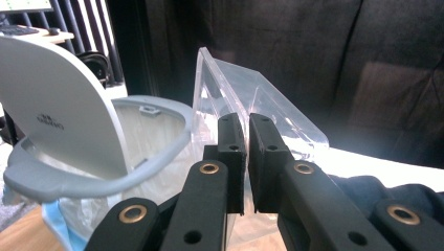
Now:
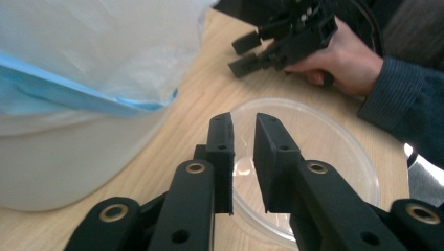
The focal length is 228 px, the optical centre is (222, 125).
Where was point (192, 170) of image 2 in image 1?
on the gripper
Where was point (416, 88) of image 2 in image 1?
hidden
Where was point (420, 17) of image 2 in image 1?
[374, 96]
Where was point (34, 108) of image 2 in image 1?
out of view
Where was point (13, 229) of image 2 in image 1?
out of view
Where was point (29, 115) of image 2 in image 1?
out of view
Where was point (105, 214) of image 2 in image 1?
on the gripper
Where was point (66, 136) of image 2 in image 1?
out of view
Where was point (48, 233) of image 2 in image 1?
out of view
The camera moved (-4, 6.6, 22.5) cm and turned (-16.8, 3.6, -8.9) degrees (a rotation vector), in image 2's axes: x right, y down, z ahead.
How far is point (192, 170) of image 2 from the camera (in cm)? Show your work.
Match in image 1: it moves with the camera, so can't triangulate
Depth ≈ 7.2 cm
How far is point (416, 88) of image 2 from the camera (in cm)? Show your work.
Match in image 1: hidden, so can't triangulate
Depth ≈ 25.8 cm
